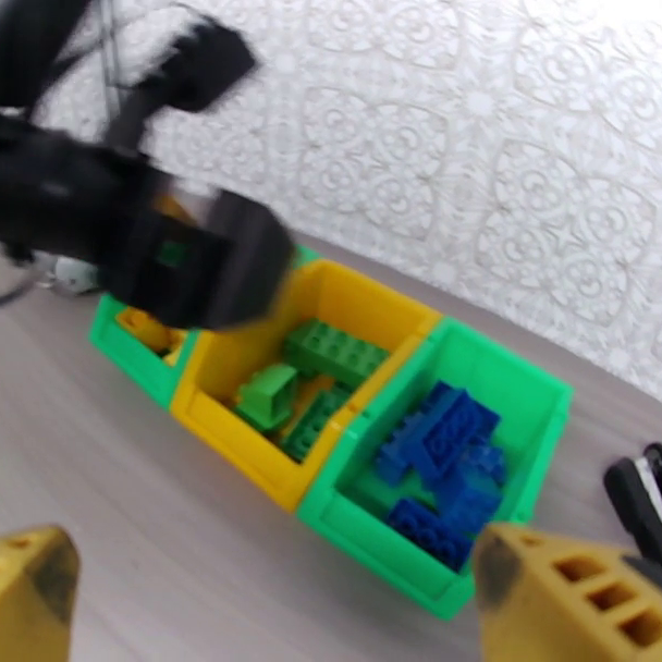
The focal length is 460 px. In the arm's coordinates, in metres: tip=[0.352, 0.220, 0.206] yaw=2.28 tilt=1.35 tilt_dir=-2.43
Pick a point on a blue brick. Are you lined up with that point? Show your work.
Blue brick: pixel (467, 494)
Spot straight below the gripper: below the picture
Gap right in the picture ≈ 0.114 m
Gap up in the picture ≈ 0.095 m
Picture right, in the arm's axes = (cos(yaw), sin(yaw)) = (cos(2.28), sin(2.28)) = (-0.651, 0.759)
Picture up, in the arm's axes = (-sin(yaw), cos(yaw)) = (-0.759, -0.651)
Move = gap right × picture right + gap up × picture up = 0.114 × (-0.651, 0.759) + 0.095 × (-0.759, -0.651) = (-0.146, 0.025) m
Goal = tip + move = (0.352, 0.220) + (-0.146, 0.025) = (0.206, 0.245) m
Length of the move = √((-0.146)² + 0.025²) = 0.148 m
Lined up (within 0.02 m)? 0.148 ≥ 0.02, so no
